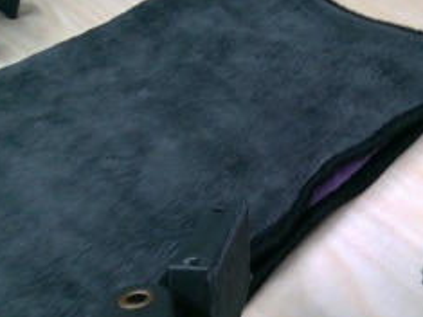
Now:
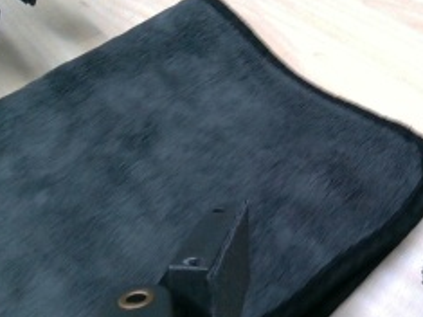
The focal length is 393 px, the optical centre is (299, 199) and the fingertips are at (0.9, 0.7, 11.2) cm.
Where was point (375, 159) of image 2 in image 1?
[417, 56]
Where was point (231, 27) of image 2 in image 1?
out of view
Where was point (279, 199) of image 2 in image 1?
[341, 85]
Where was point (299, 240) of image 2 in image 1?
[362, 110]
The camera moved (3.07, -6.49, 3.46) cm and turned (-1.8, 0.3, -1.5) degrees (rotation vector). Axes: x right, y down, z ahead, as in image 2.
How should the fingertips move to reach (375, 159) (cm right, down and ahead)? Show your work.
Same point in image 1: (417, 56)
Lens distortion: small
Without the rotation = (417, 56) rotated by (1.8, -0.3, 1.5) degrees = (420, 45)
Disparity in y = 45 - 159 = -114 px
Pixels from centre = 45 - 199 = -154 px
Depth = (focal length * move down - pixels from centre * move ahead) / disparity = (393 * (-6.49) - (-154) * 3.46) / (-114) = (-2550.57 - (-532.84)) / (-114) = -2017.73 / (-114) = 17.7 cm
Right of the camera = (x - centre x) * depth / focal length = (375 - 299) * 17.7 / 393 = 3.4 cm
Down from the camera = (y - centre y) * depth / focal length = (159 - 199) * 17.7 / 393 = -1.8 cm
Offset = (right, down, depth) - fingertips = (3.4, -1.8, 17.7) - (0.9, 0.7, 11.2) = (2.5, -2.5, 6.5) cm
Would the fingertips close on that exact spot? no
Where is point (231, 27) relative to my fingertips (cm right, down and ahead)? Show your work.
Same point in image 1: out of view, so can't triangulate
Depth: about 22.3 cm
Right of the camera = (x - centre x) * depth / focal length = (231 - 299) * 22.3 / 393 = -3.9 cm
Down from the camera = (y - centre y) * depth / focal length = (27 - 199) * 22.3 / 393 = -9.8 cm
Offset = (right, down, depth) - fingertips = (-3.9, -9.8, 22.3) - (0.9, 0.7, 11.2) = (-4.8, -10.5, 11.1) cm
Would the fingertips close on that exact spot? no
